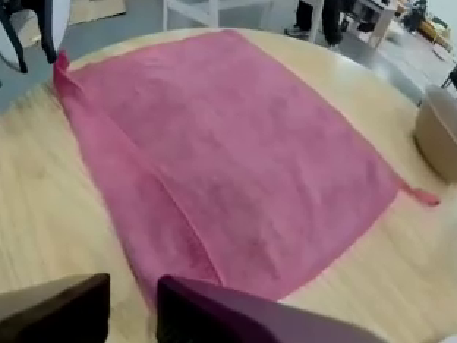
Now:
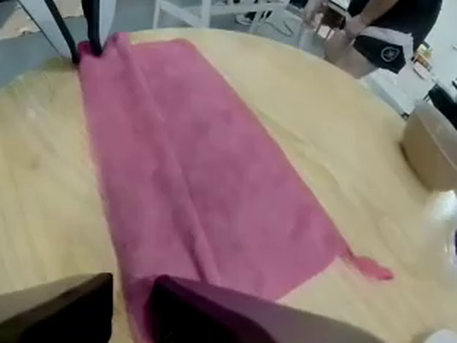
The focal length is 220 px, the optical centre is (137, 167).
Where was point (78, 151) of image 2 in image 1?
[81, 160]
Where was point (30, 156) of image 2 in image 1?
[37, 166]
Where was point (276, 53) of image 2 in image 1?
[280, 47]
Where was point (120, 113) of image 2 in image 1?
[121, 121]
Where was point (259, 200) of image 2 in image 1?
[259, 201]
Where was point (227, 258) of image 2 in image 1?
[224, 261]
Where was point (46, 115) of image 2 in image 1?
[52, 126]
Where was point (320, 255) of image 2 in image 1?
[323, 257]
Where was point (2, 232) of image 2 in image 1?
[13, 238]
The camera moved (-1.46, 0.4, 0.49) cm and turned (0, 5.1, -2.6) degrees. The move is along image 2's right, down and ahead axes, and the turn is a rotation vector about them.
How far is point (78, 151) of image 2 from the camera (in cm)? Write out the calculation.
Same point in image 1: (81, 160)
Lens distortion: small
Corrected for the turn = (81, 160) rotated by (0, -5.1, 2.6) degrees = (60, 157)
Shift in x = 60 - 78 = -18 px
Pixels from centre = 60 - 137 = -77 px
Depth = (focal length * move right - pixels from centre * move ahead) / shift = (220 * (-1.46) - (-77) * 0.49) / (-18) = (-321.2 - (-37.73)) / (-18) = -283.47 / (-18) = 15.7 cm
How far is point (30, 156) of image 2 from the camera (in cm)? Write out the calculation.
Same point in image 1: (37, 166)
Lens distortion: too large to triangulate
Depth ≈ 16.2 cm
